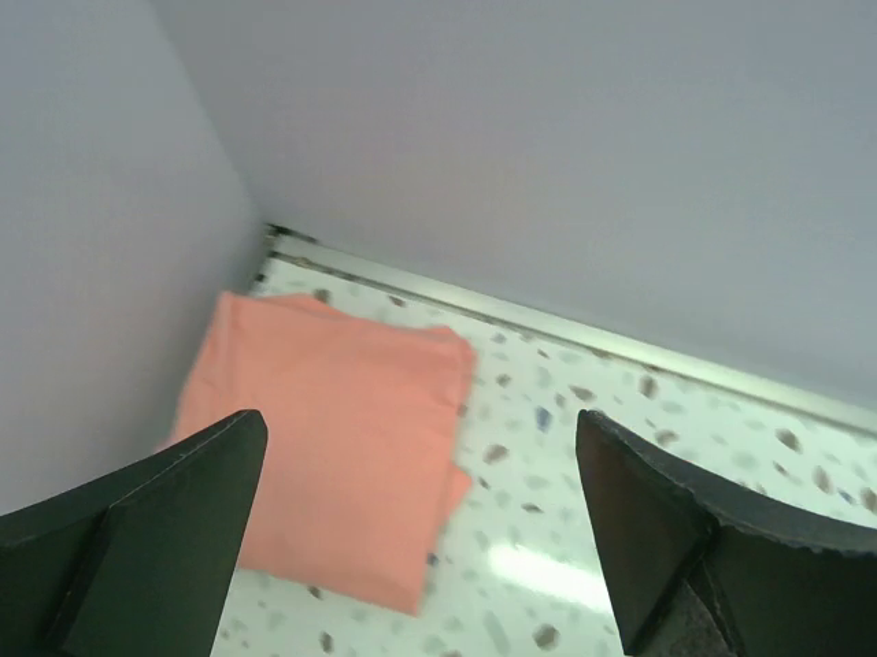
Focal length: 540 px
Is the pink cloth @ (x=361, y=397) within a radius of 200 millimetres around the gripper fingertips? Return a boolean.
False

